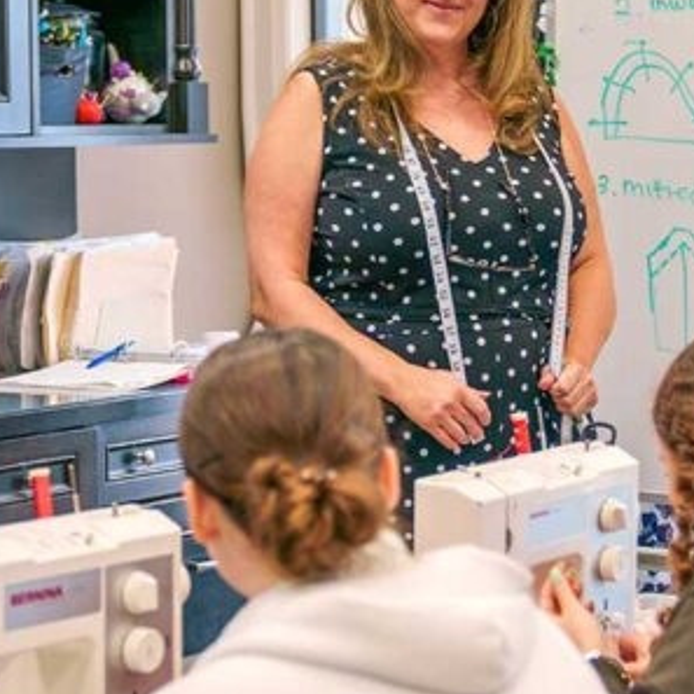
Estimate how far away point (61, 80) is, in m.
4.121
